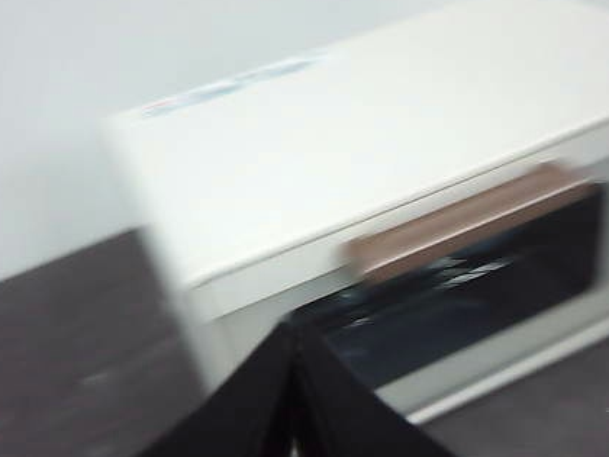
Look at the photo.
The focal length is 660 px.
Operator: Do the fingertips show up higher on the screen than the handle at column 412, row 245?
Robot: No.
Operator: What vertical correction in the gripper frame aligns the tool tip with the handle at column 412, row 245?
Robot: The gripper should go 5.7 centimetres down.
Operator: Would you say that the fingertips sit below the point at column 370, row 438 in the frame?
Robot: No.
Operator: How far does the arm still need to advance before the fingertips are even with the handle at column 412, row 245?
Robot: The handle at column 412, row 245: 18.9 centimetres.
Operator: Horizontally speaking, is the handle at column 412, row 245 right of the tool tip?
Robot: yes
